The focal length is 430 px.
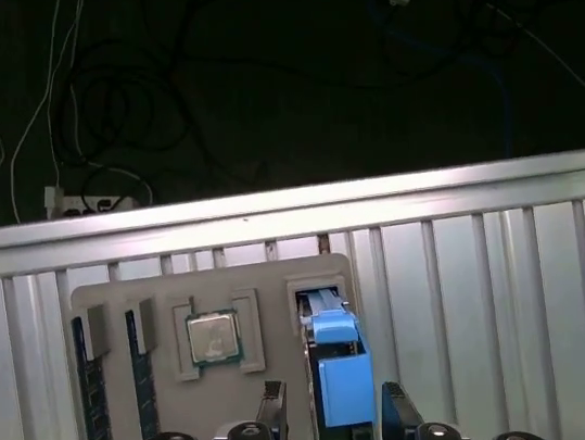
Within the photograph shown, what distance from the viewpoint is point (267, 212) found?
12.91 inches

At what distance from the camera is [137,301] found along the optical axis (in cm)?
29.8

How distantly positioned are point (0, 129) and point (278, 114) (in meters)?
0.76

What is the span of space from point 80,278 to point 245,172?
86.0cm

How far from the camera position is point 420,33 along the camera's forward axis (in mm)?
1168

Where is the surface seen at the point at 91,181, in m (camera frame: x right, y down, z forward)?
(-0.540, -0.102, 1.181)

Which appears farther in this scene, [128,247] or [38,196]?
[38,196]

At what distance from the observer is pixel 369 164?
3.825ft

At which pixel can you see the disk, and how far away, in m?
[345, 385], 0.164 m

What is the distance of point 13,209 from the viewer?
46.67 inches

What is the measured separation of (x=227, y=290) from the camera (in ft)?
1.04

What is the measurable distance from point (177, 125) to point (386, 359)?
39.53 inches

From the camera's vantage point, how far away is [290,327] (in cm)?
31.5

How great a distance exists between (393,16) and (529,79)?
41.5 cm

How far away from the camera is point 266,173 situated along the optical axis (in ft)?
3.83

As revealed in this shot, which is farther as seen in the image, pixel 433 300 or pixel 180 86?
pixel 180 86

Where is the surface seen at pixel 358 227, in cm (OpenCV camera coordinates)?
(5.1, 0.6, 32.5)

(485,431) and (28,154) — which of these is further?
(28,154)
